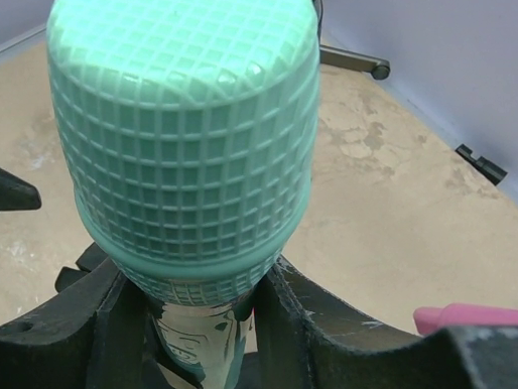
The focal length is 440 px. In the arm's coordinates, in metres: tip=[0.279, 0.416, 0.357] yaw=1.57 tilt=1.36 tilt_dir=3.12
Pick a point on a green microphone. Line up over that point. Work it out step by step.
Green microphone: pixel (182, 22)
Spot straight below the gripper: (199, 271)
Error right in the picture: about -0.014 m
Error up in the picture: about -0.007 m (as if seen from straight overhead; perspective puts the point's pixel above the landing spot)
Picture right, in the arm's axes = (cos(yaw), sin(yaw)) = (cos(1.57), sin(1.57)) = (0.001, 1.000)
Picture up, in the arm's axes = (-sin(yaw), cos(yaw)) = (-1.000, 0.001)
Move = error right * picture right + error up * picture up = -0.014 * (0.001, 1.000) + (-0.007) * (-1.000, 0.001) = (0.007, -0.014) m
Target = tip + move = (0.279, 0.416) + (0.007, -0.014) = (0.286, 0.402) m
Length of the move = sqrt(0.007^2 + (-0.014)^2) = 0.016 m
Lined up already (within 0.02 m)? 0.016 < 0.02, so yes
